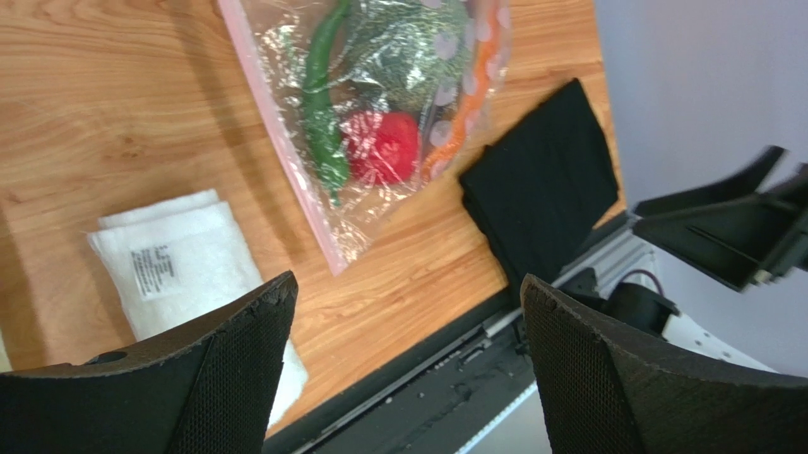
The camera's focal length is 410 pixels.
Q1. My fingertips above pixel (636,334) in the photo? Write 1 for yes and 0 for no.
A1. 1.

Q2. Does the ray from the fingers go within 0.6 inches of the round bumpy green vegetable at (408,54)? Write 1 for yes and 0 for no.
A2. 0

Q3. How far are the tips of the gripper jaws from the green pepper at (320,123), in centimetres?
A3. It's 21.9 centimetres.

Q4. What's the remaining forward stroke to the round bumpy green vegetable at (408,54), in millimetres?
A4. Around 249 millimetres to go.

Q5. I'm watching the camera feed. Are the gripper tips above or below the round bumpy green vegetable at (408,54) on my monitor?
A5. In the photo, the gripper tips are below the round bumpy green vegetable at (408,54).

